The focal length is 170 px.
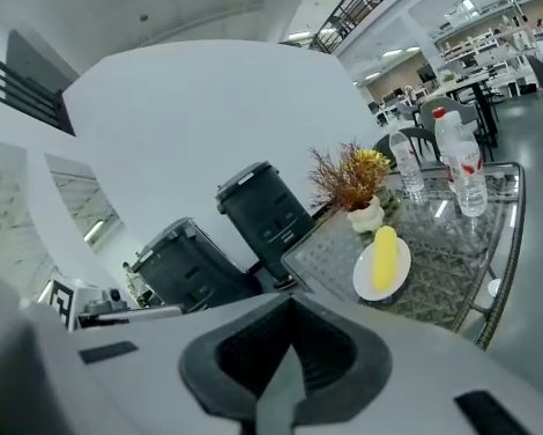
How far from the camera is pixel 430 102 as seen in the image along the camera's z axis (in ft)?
2.721

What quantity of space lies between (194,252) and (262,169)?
83.4 centimetres

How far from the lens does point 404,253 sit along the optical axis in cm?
29.9

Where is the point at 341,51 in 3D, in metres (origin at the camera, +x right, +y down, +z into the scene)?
(1.706, -4.410, 3.298)

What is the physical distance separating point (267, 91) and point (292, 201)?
170.1cm

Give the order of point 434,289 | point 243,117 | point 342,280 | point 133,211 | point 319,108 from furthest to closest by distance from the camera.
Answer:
point 319,108, point 243,117, point 133,211, point 342,280, point 434,289

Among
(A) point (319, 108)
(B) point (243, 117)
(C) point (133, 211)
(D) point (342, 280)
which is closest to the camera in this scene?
(D) point (342, 280)

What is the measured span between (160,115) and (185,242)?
62.19 inches

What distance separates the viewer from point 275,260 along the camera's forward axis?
1473mm

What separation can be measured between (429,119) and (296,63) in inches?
91.37

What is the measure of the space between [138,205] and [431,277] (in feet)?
7.857

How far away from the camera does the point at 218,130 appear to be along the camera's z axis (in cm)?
192.5

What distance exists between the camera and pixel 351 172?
399 millimetres

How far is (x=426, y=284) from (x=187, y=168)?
2.143 m

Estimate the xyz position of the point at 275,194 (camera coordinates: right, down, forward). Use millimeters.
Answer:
(31, -184, 1418)

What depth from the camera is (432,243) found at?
29.4 centimetres

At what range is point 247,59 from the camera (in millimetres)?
1975

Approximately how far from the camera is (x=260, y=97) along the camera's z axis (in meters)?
2.054

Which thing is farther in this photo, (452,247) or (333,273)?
(333,273)

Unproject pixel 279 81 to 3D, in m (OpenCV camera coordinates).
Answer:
(0.058, -1.947, 2.128)

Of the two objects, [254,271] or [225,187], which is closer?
[225,187]

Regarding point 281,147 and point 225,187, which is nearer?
point 225,187

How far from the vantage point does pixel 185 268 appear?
1.249 m
